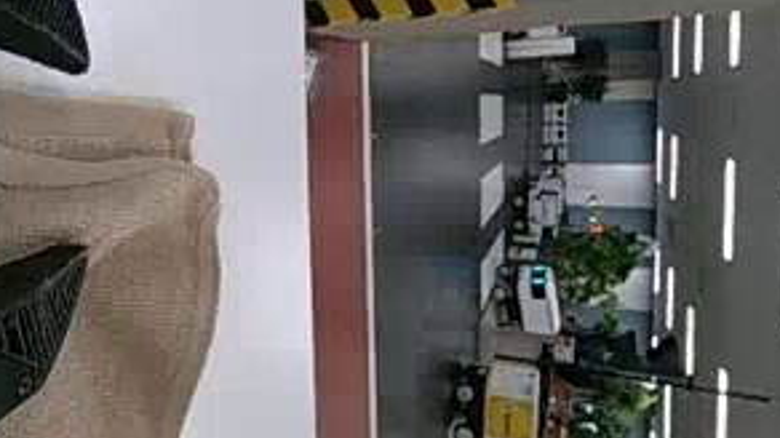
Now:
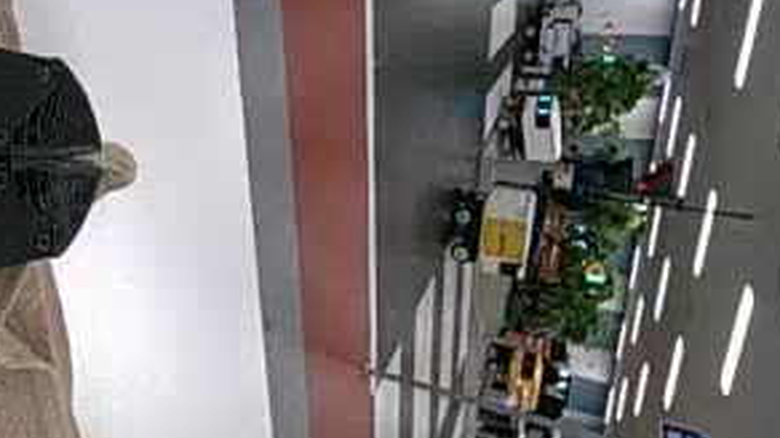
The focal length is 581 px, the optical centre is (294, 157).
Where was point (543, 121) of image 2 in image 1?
[539, 292]
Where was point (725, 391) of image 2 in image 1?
out of view
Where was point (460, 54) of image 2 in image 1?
[453, 224]
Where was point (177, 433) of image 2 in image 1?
out of view
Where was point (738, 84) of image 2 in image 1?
[727, 256]
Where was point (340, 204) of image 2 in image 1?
[341, 377]
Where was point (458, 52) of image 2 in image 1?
[451, 222]
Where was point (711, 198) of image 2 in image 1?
[722, 378]
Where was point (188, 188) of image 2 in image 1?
[270, 363]
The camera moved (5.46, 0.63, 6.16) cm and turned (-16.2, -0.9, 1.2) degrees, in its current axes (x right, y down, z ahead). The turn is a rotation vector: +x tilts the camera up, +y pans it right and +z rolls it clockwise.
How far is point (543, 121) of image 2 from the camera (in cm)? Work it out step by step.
In image 1: (539, 292)
Lens distortion: small
Corrected for the turn = (539, 292) rotated by (16.2, 0.9, -1.2) degrees = (545, 121)
Parallax in x = 545 - 543 = 2 px, too small to triangulate
Depth ≈ 693.0 cm
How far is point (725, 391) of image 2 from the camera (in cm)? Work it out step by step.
In image 1: out of view, so can't triangulate
Depth ≈ 602.3 cm
